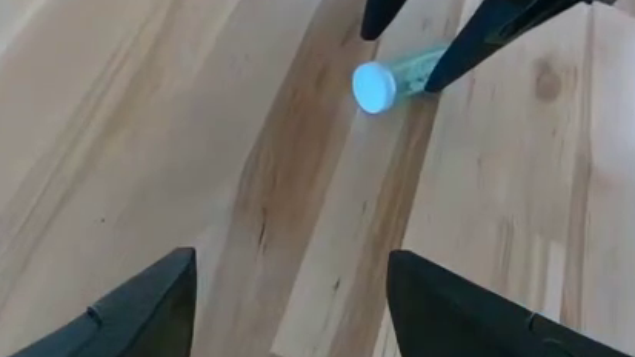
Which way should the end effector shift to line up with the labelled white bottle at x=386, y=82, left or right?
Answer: Right for the labelled white bottle at x=386, y=82.
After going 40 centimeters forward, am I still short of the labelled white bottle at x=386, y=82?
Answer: no
